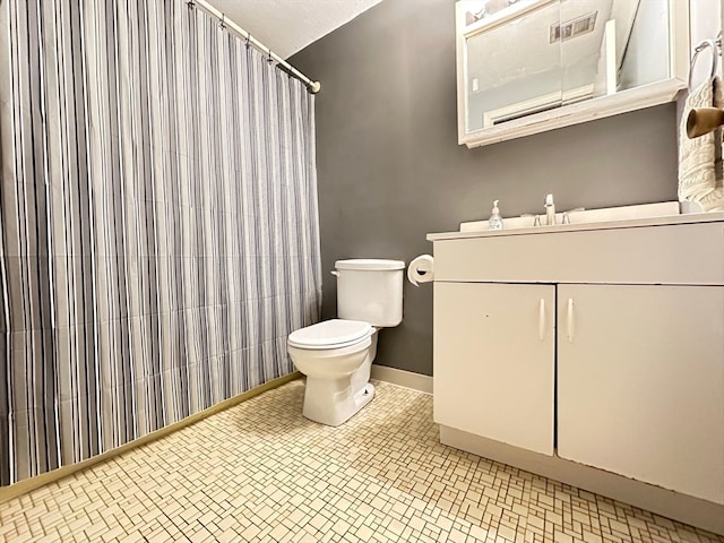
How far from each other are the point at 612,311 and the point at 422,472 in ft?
2.60

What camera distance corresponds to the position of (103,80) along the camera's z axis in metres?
1.07

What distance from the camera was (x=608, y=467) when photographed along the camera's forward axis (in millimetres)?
840

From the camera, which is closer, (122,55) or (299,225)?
(122,55)

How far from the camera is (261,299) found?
1624mm

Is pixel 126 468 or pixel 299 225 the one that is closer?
pixel 126 468

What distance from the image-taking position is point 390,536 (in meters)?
0.78

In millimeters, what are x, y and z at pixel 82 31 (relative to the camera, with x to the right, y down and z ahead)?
(-974, -836, 1018)

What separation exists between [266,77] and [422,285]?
4.87ft

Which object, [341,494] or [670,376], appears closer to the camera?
[670,376]

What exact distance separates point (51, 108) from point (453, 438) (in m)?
1.83

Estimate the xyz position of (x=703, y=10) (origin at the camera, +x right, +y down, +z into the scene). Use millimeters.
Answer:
(1098, -840, 942)

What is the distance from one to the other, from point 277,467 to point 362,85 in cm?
203

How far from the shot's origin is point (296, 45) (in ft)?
6.67

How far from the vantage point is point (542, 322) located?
0.92 metres

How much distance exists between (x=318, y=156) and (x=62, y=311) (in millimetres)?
1570

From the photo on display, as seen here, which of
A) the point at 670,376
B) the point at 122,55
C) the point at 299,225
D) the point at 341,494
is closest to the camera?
the point at 670,376

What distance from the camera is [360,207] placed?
6.06 ft

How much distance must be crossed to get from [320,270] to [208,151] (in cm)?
97

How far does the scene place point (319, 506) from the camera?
883mm

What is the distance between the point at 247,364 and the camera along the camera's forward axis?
60.8 inches

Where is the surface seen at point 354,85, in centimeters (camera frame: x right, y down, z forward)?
(-5, -117, 184)

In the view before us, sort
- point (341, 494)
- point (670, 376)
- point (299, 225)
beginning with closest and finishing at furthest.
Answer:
point (670, 376), point (341, 494), point (299, 225)
